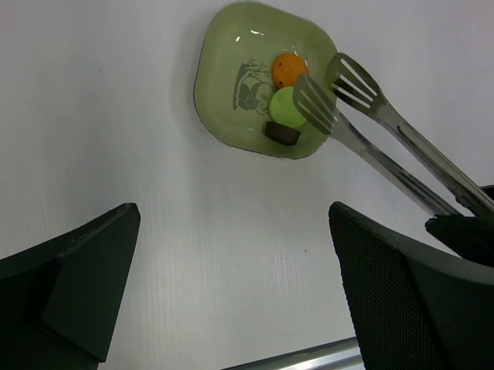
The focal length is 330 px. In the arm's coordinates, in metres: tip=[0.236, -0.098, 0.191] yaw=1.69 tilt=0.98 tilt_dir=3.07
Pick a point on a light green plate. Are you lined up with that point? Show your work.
Light green plate: at (250, 33)
Going straight down, the gripper lands at: (182, 203)
Offset right in the image: about 0.065 m
Offset up in the image: about 0.172 m
Image right, in the arm's axes = (cos(yaw), sin(yaw)) = (cos(1.69), sin(1.69)) = (-0.119, 0.993)
Image up, in the arm's axes = (-sin(yaw), cos(yaw)) = (-0.993, -0.119)
Move = offset right * image right + offset up * image up = 0.065 * (-0.119, 0.993) + 0.172 * (-0.993, -0.119) = (-0.179, 0.044) m
New position = tip + move = (0.236, -0.098) + (-0.179, 0.044) = (0.057, -0.054) m
Distance to move = sqrt((-0.179)^2 + 0.044^2) = 0.184 m
Lined up (within 0.02 m)? 0.184 >= 0.02, so no
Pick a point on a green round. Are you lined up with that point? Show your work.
Green round: at (284, 113)
Going straight down, the gripper lands at: (182, 203)
Offset right in the image: about 0.100 m
Offset up in the image: about 0.092 m
Image right, in the arm's axes = (cos(yaw), sin(yaw)) = (cos(1.69), sin(1.69)) = (-0.119, 0.993)
Image up, in the arm's axes = (-sin(yaw), cos(yaw)) = (-0.993, -0.119)
Move = offset right * image right + offset up * image up = 0.100 * (-0.119, 0.993) + 0.092 * (-0.993, -0.119) = (-0.103, 0.088) m
New position = tip + move = (0.236, -0.098) + (-0.103, 0.088) = (0.133, -0.010) m
Distance to move = sqrt((-0.103)^2 + 0.088^2) = 0.135 m
Lined up (within 0.02 m)? 0.135 >= 0.02, so no
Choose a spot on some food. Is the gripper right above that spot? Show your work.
Food: at (285, 134)
Going straight down, the gripper lands at: (182, 203)
Offset right in the image: about 0.098 m
Offset up in the image: about 0.067 m
Image right, in the arm's axes = (cos(yaw), sin(yaw)) = (cos(1.69), sin(1.69)) = (-0.119, 0.993)
Image up, in the arm's axes = (-sin(yaw), cos(yaw)) = (-0.993, -0.119)
Move = offset right * image right + offset up * image up = 0.098 * (-0.119, 0.993) + 0.067 * (-0.993, -0.119) = (-0.078, 0.089) m
New position = tip + move = (0.236, -0.098) + (-0.078, 0.089) = (0.158, -0.009) m
Distance to move = sqrt((-0.078)^2 + 0.089^2) = 0.118 m
Lined up (within 0.02 m)? 0.118 >= 0.02, so no
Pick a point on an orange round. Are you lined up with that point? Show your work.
Orange round: at (287, 66)
Going straight down, the gripper lands at: (182, 203)
Offset right in the image: about 0.106 m
Offset up in the image: about 0.141 m
Image right, in the arm's axes = (cos(yaw), sin(yaw)) = (cos(1.69), sin(1.69)) = (-0.119, 0.993)
Image up, in the arm's axes = (-sin(yaw), cos(yaw)) = (-0.993, -0.119)
Move = offset right * image right + offset up * image up = 0.106 * (-0.119, 0.993) + 0.141 * (-0.993, -0.119) = (-0.153, 0.088) m
New position = tip + move = (0.236, -0.098) + (-0.153, 0.088) = (0.083, -0.010) m
Distance to move = sqrt((-0.153)^2 + 0.088^2) = 0.177 m
Lined up (within 0.02 m)? 0.177 >= 0.02, so no
